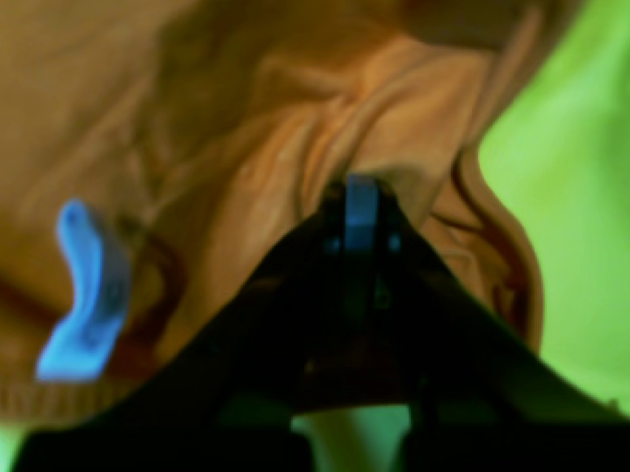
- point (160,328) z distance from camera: 12.1 centimetres
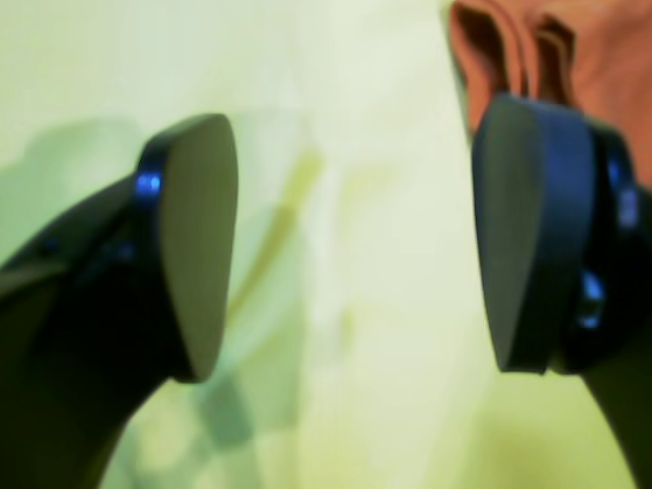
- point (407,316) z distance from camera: 20.8 centimetres
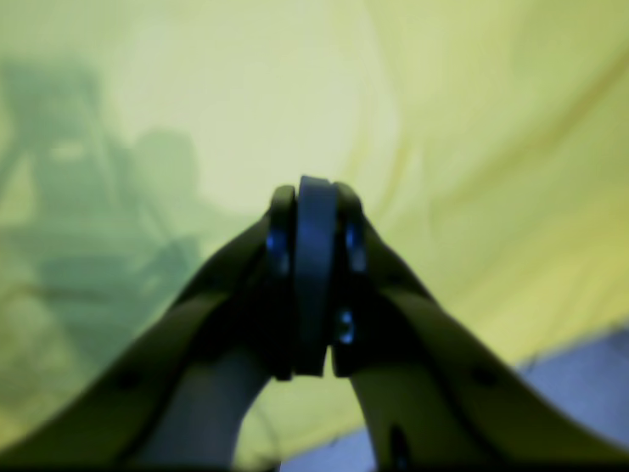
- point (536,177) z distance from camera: 31.3 centimetres
